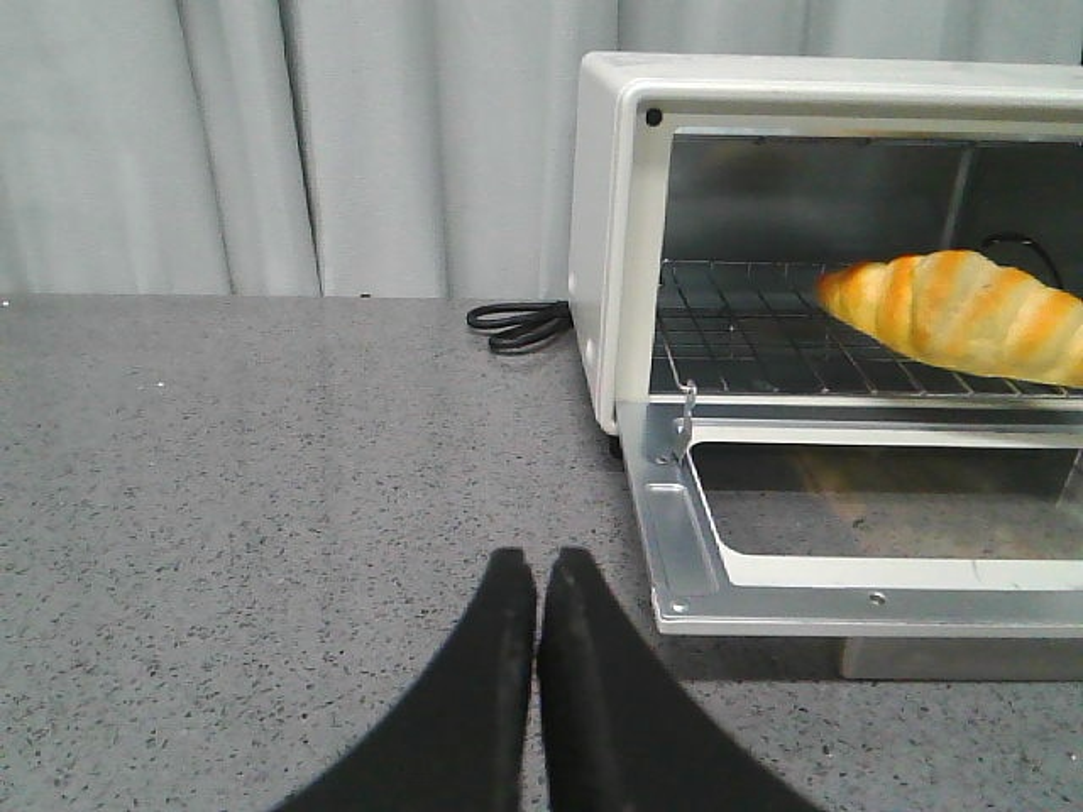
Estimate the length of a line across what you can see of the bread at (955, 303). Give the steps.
Real size ≈ 5.9 cm
Opposite edges: (942, 365), (968, 251)
Size in pixels = √((968 − 942)² + (365 − 251)²) = 117 px
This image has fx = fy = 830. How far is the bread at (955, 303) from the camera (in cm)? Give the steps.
Distance = focal length × real size / size in pixels = 830 × 5.9 / 117 = 41.9 cm
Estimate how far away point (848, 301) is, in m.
0.445
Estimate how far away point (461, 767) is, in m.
0.065
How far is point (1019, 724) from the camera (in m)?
0.308
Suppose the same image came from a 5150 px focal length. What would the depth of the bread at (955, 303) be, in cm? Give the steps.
Distance = focal length × real size / size in pixels = 5150 × 5.9 / 117 = 259.7 cm
